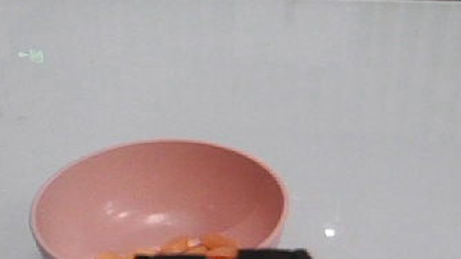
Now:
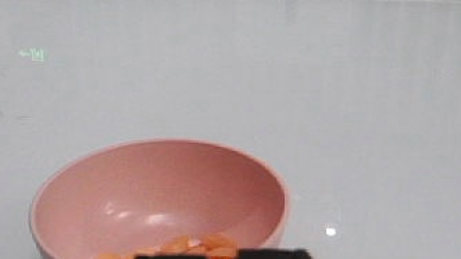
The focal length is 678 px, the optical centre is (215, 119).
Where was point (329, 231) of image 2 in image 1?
[328, 232]
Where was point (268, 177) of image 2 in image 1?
[267, 178]
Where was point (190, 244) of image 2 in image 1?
[190, 244]
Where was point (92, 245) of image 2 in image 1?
[92, 245]
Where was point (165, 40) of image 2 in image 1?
[165, 41]
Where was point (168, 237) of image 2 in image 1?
[168, 237]
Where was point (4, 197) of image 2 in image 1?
[4, 197]
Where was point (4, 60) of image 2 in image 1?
[4, 61]
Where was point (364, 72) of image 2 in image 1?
[363, 73]
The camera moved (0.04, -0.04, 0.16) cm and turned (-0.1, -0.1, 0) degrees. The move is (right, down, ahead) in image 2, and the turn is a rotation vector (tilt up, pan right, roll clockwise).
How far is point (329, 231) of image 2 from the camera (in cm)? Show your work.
In image 1: (328, 232)
Lens distortion: small
With the camera's turn undone = (328, 232) rotated by (0.1, 0.1, 0) degrees = (329, 231)
Parallax in x = 329 - 329 = 0 px, too small to triangulate
Estimated depth ~ 42.9 cm
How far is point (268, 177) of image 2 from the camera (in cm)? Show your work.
In image 1: (267, 178)
Lens distortion: small
With the camera's turn undone = (267, 178) rotated by (0.1, 0.1, 0) degrees = (268, 177)
Parallax in x = 268 - 268 = 0 px, too small to triangulate
Estimated depth ~ 39.6 cm
